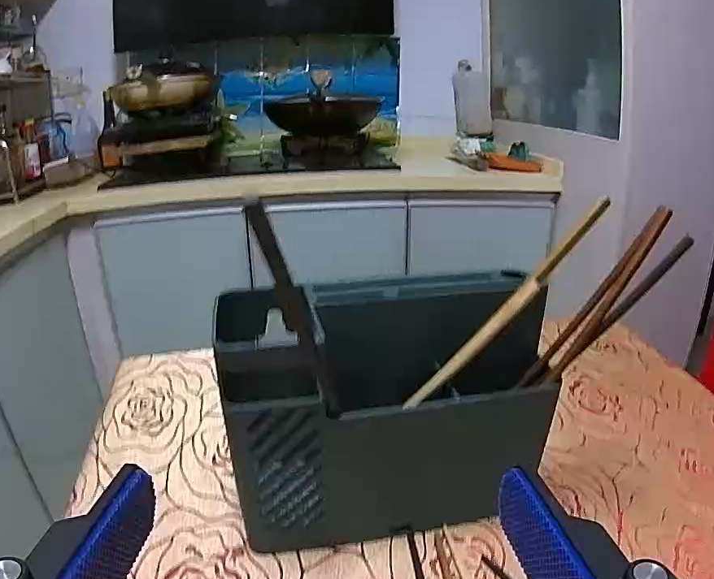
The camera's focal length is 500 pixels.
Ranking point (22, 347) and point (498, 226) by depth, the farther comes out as point (498, 226).
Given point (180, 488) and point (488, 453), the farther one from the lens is point (180, 488).
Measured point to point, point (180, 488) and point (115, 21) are 144 centimeters apart.
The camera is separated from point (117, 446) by 40 centimeters.
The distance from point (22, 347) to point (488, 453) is 89 centimeters.
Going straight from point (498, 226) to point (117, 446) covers 101 centimeters.
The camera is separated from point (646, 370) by 52 centimeters.
